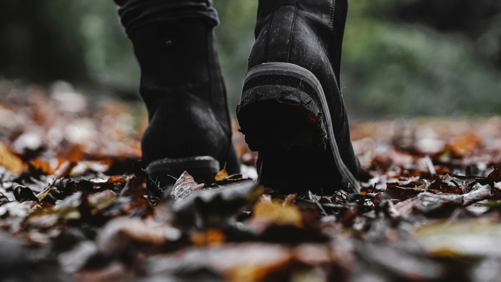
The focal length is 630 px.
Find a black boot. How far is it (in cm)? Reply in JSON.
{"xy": [183, 99], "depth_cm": 68.3}
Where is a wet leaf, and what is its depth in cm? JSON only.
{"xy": [185, 187], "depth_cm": 57.1}
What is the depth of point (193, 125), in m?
0.68
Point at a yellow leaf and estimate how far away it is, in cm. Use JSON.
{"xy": [278, 213], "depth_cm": 45.4}
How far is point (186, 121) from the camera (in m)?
0.68
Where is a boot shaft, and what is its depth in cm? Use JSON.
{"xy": [180, 63], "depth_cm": 68.4}
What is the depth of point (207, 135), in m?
0.68
